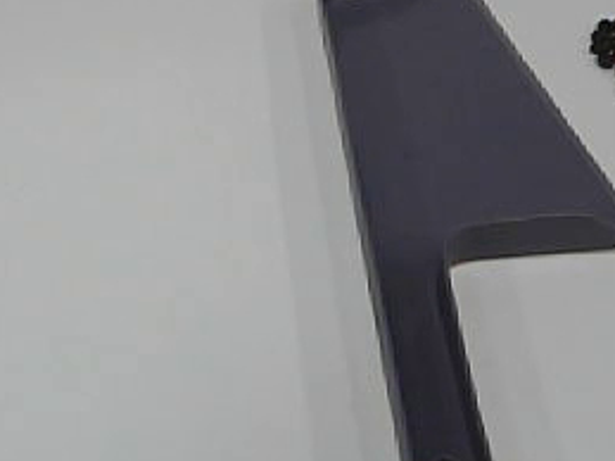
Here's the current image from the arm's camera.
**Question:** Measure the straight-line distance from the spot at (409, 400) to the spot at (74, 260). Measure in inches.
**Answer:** Around 5.8 in.

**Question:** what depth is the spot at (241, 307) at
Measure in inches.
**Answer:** I'd estimate 18.0 in.

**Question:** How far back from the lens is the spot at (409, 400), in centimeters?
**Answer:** The depth is 42.5 cm.

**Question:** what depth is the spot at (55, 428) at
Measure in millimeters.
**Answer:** 419 mm from the camera.

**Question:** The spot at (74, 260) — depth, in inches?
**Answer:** Its depth is about 18.7 in.

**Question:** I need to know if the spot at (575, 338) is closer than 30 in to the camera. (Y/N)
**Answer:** Y

